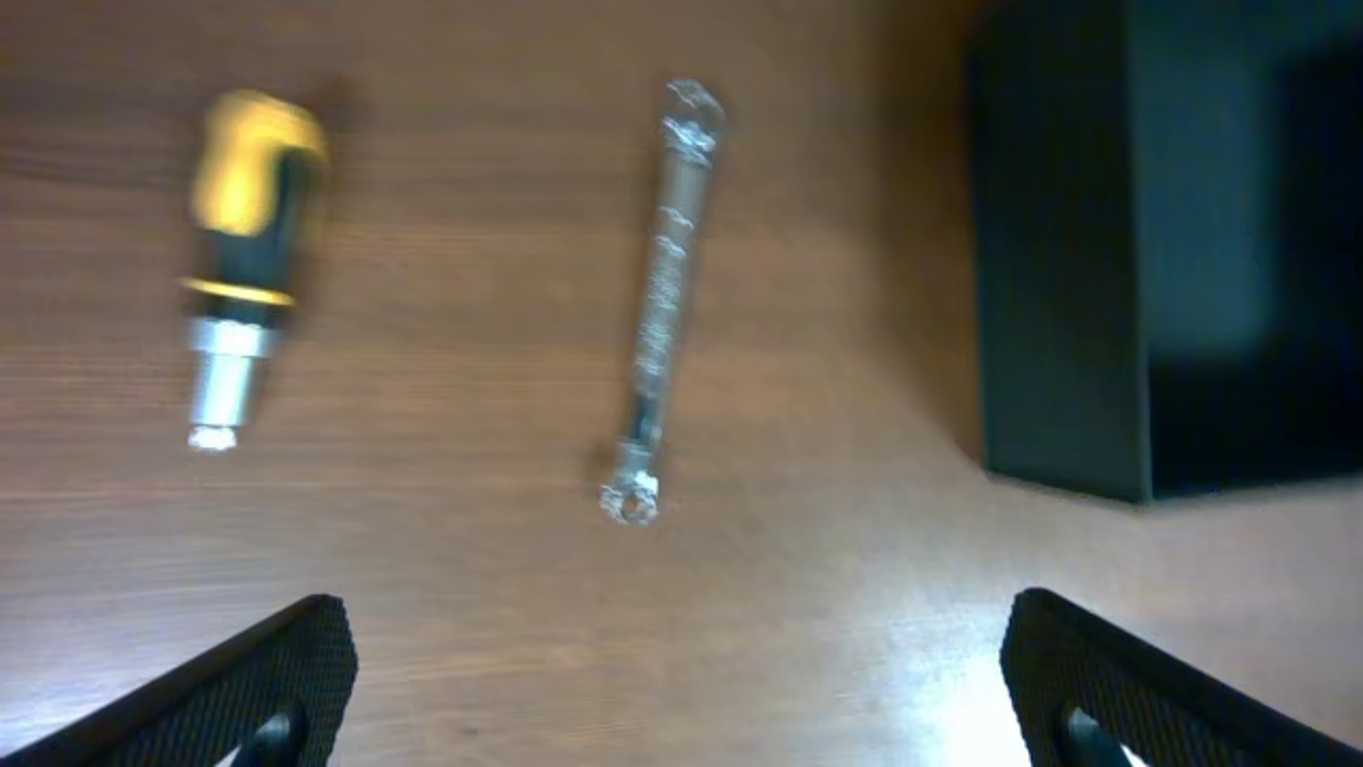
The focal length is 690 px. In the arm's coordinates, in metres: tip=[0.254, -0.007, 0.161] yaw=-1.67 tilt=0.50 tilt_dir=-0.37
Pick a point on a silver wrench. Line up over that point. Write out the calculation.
Silver wrench: at (693, 120)
Where the gripper would land: (616, 482)
Gap right in the image: about 0.028 m
Gap up in the image: about 0.142 m
Image right, in the arm's axes = (cos(yaw), sin(yaw)) = (cos(-1.67), sin(-1.67)) = (-0.099, -0.995)
Image up, in the arm's axes = (-sin(yaw), cos(yaw)) = (0.995, -0.099)
Move = gap right * image right + gap up * image up = 0.028 * (-0.099, -0.995) + 0.142 * (0.995, -0.099) = (0.139, -0.042) m
Target = tip + move = (0.254, -0.007) + (0.139, -0.042) = (0.393, -0.049) m
Distance to move = sqrt(0.139^2 + (-0.042)^2) = 0.145 m
Lined up already (within 0.02 m)? 0.145 >= 0.02, so no
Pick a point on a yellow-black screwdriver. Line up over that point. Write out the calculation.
Yellow-black screwdriver: at (263, 169)
Where the gripper would land: (616, 482)
Gap right in the image: about -0.116 m
Gap up in the image: about 0.104 m
Image right, in the arm's axes = (cos(yaw), sin(yaw)) = (cos(-1.67), sin(-1.67)) = (-0.099, -0.995)
Image up, in the arm's axes = (-sin(yaw), cos(yaw)) = (0.995, -0.099)
Move = gap right * image right + gap up * image up = -0.116 * (-0.099, -0.995) + 0.104 * (0.995, -0.099) = (0.115, 0.105) m
Target = tip + move = (0.254, -0.007) + (0.115, 0.105) = (0.369, 0.098) m
Distance to move = sqrt(0.115^2 + 0.105^2) = 0.156 m
Lined up already (within 0.02 m)? 0.156 >= 0.02, so no
